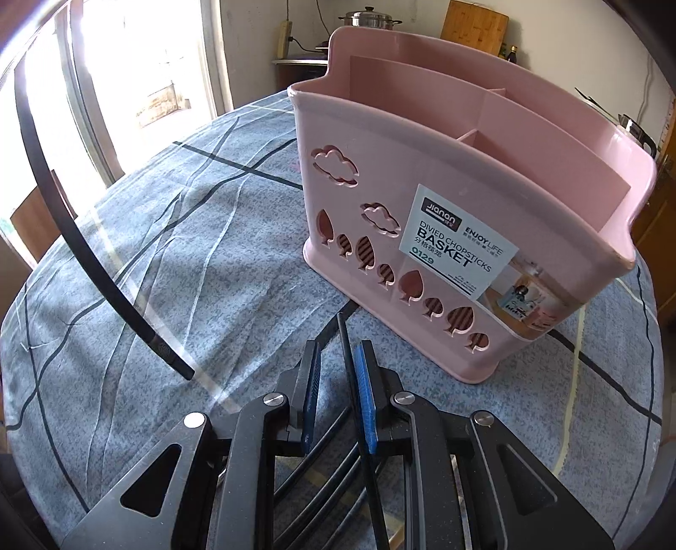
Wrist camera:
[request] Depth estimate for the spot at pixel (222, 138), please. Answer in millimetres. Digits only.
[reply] 281
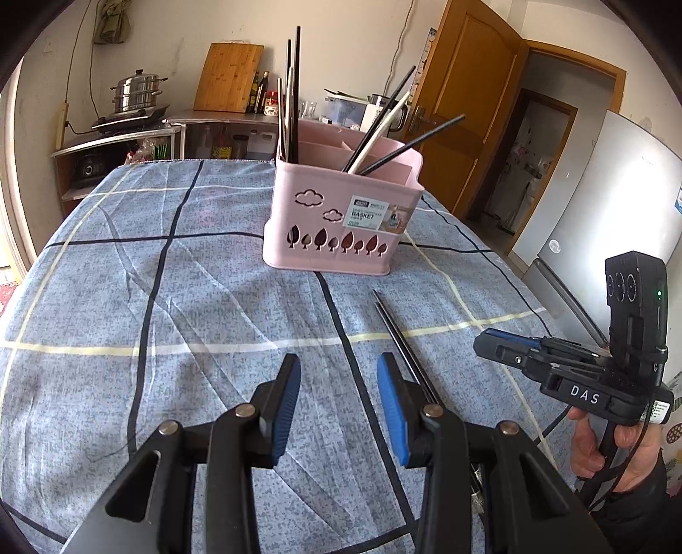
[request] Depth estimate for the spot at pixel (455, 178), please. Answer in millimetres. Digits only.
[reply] 1561
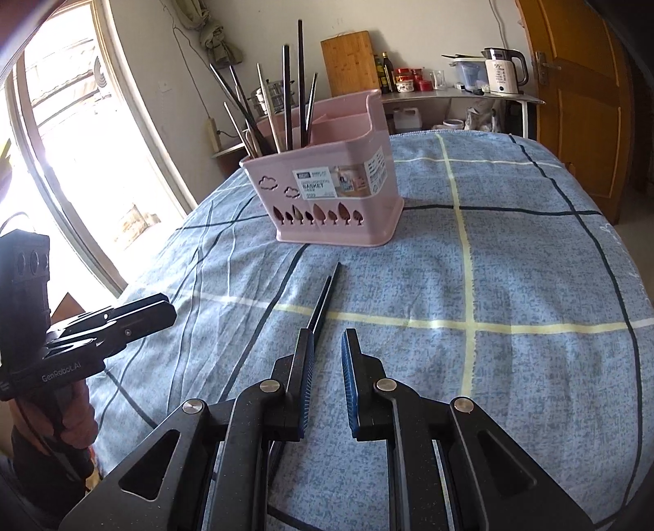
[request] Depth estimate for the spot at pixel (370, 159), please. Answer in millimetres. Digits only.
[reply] 193
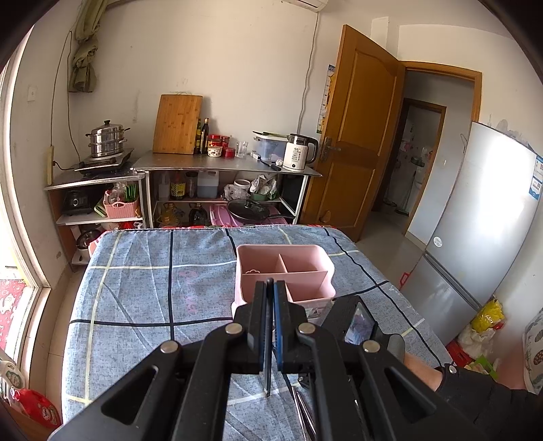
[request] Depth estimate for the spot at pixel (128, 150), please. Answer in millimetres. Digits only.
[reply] 1079
